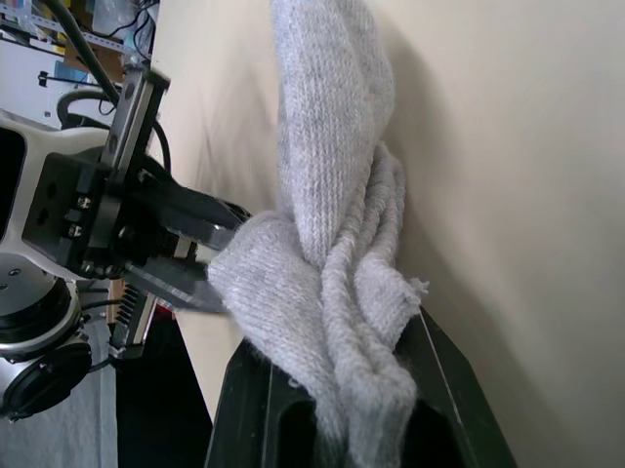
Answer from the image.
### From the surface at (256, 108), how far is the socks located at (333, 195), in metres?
about 0.178 metres

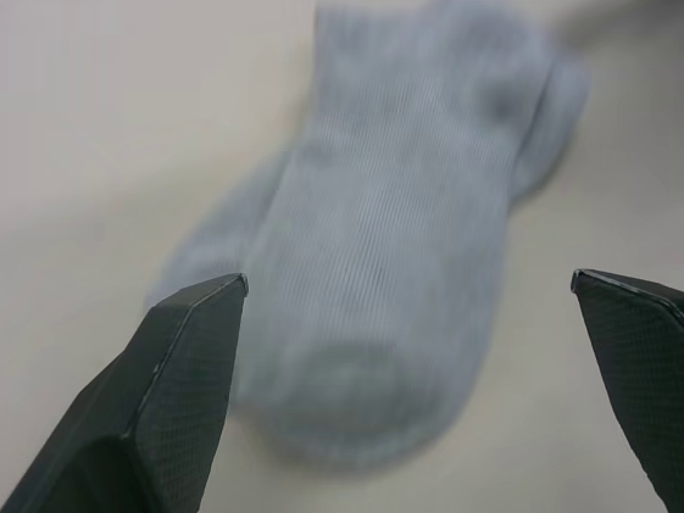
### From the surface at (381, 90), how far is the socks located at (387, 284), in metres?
about 0.089 metres

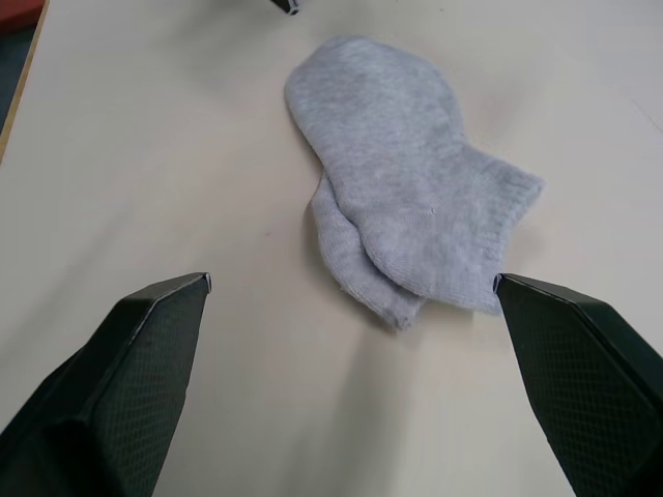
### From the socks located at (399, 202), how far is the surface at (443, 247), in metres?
about 0.027 metres

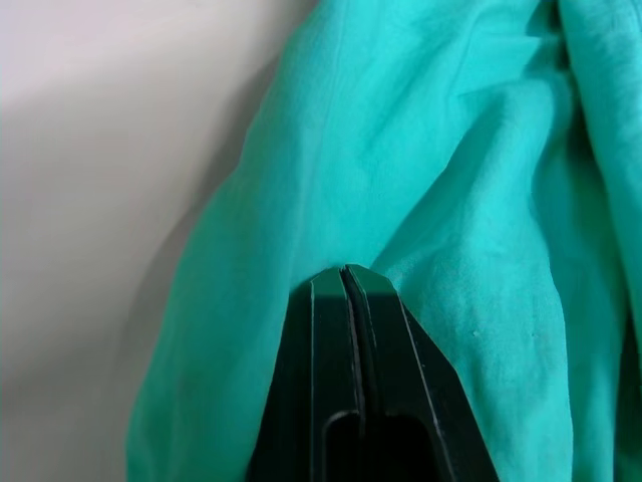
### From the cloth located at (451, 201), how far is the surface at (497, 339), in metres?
about 0.036 metres

